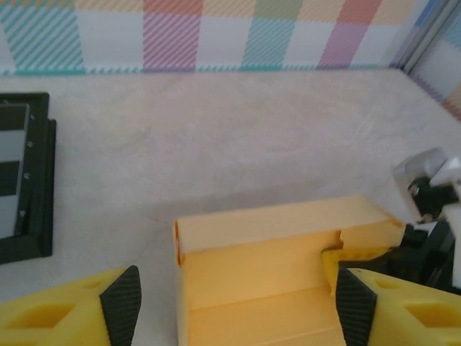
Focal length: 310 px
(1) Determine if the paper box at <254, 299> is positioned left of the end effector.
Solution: No
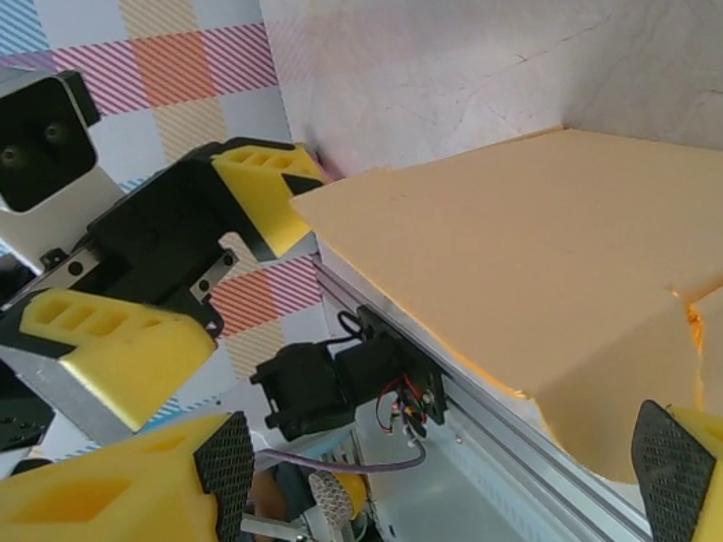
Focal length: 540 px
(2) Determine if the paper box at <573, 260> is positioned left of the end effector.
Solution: No
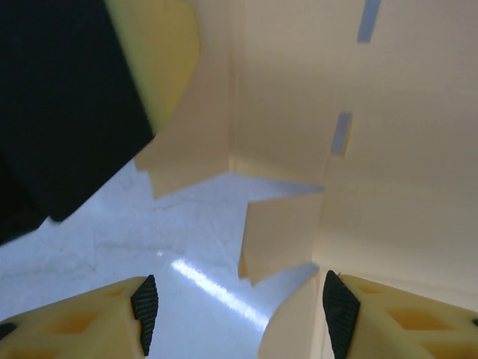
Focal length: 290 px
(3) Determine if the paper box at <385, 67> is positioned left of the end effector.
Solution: No
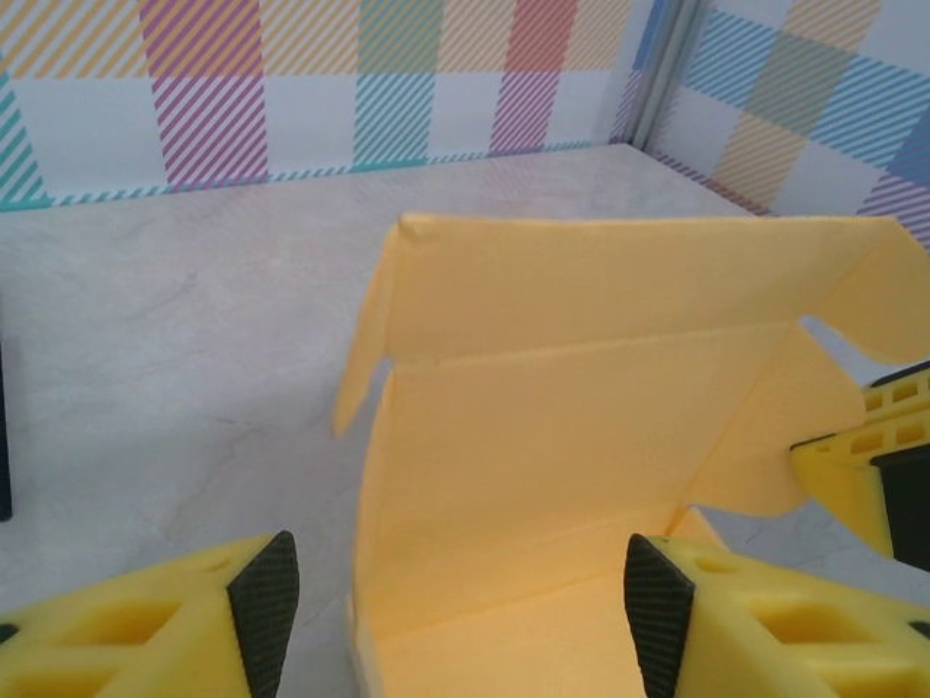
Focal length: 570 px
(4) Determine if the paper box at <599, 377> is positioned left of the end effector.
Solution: No
